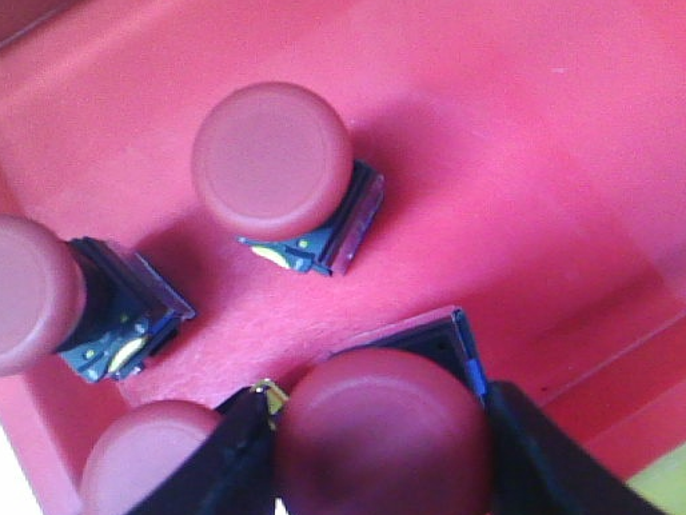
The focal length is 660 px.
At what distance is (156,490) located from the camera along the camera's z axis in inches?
3.28

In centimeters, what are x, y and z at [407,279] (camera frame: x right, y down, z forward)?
(2.2, 0.7, 22.1)

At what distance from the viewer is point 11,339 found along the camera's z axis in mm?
157

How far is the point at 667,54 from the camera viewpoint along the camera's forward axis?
219mm

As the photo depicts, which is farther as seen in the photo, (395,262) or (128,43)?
(128,43)

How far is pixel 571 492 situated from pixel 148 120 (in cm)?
20.8

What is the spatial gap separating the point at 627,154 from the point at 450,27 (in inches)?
2.97

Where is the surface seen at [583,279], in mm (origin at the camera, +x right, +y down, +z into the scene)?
(78, 7, 211)

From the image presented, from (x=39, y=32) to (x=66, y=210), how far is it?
7.1cm

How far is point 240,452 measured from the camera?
9.1cm

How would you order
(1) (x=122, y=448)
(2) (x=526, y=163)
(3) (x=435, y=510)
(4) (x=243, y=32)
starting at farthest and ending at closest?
(4) (x=243, y=32) > (2) (x=526, y=163) > (1) (x=122, y=448) > (3) (x=435, y=510)

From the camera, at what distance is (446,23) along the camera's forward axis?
0.233m

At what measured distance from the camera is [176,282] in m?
0.232

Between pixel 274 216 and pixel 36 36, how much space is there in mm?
160

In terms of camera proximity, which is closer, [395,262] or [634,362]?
[634,362]

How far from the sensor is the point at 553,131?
0.221m

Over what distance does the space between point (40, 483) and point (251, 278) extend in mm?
88

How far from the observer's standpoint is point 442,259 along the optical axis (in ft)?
0.722

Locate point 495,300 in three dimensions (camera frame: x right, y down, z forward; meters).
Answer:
(0.050, 0.014, 0.215)

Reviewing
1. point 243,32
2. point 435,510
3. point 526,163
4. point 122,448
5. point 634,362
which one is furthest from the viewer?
point 243,32

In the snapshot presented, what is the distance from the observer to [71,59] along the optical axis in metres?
0.252

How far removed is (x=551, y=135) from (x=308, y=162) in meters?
0.105

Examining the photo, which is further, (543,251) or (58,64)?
(58,64)
